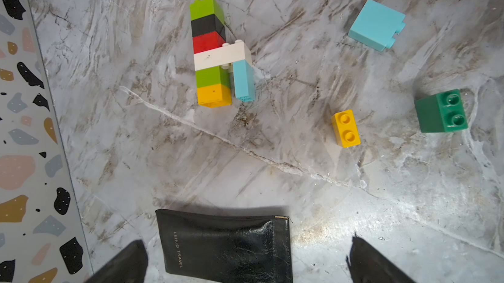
**Question:** If the small dark green brick located at (x=441, y=111) must leave the photo by the nearest side, which way does it travel, right or left?
**Answer:** right

**Question:** Pushing the yellow brick located at (x=346, y=128) leftward: does that bring it nearer the image centre?
**Answer:** yes

**Question:** For 'the gripper does not have the small dark green brick located at (x=441, y=111) on its ___ side' to be inaccurate in the camera view, which word goes in the blank, left or right?
**Answer:** right

**Question:** If the photo is revealed on screen with a downward wipe, which of the small dark green brick located at (x=441, y=111) or the light blue brick located at (x=376, y=25) shows up first?
**Answer:** the light blue brick

**Question:** Suppose a haze effect is added that grows stronger toward the top of the picture; which of the light blue brick located at (x=376, y=25) or the small dark green brick located at (x=441, y=111) looks hazier?
**Answer:** the light blue brick

